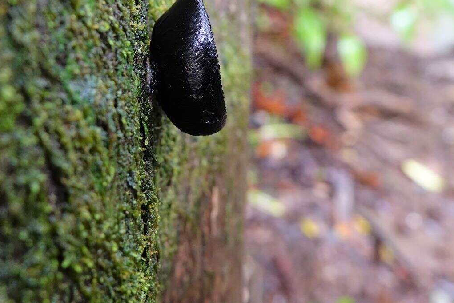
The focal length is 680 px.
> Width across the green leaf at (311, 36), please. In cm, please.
3.1 cm.
